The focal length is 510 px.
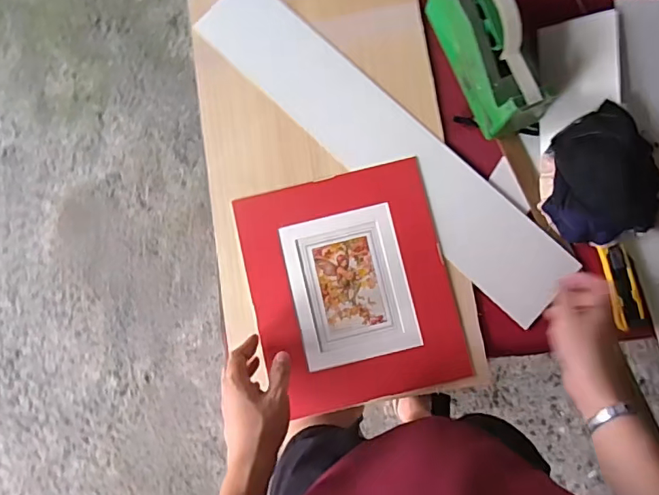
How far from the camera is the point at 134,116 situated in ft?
4.930

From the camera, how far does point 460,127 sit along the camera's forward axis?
64.8cm

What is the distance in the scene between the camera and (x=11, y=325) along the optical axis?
150.6cm

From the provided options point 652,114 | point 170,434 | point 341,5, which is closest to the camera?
point 652,114

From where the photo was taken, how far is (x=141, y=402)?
56.84 inches

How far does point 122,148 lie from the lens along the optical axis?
4.908ft

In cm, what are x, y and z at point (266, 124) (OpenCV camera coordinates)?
(-8.1, -16.5, 67.6)

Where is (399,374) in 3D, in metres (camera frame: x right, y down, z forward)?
(0.090, 0.157, 0.639)

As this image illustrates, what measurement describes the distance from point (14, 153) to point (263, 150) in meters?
1.200

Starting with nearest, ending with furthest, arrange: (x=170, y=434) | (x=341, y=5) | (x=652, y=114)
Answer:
(x=652, y=114) → (x=341, y=5) → (x=170, y=434)

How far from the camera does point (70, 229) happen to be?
1496 millimetres

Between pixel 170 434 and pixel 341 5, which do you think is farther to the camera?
pixel 170 434

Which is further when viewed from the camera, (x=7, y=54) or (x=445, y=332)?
(x=7, y=54)

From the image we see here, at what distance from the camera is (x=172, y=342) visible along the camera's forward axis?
1.452 m

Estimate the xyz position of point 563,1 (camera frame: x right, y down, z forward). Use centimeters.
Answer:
(31.4, -33.0, 63.8)

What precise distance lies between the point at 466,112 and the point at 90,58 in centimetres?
130.9

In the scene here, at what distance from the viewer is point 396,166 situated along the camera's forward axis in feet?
2.141

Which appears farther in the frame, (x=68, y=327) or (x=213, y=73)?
(x=68, y=327)

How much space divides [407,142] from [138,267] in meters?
1.031

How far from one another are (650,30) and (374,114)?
1.174 feet

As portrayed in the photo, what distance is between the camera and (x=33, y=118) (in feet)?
5.072

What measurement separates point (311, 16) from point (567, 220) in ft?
1.407

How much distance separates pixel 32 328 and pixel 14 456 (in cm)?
33.3
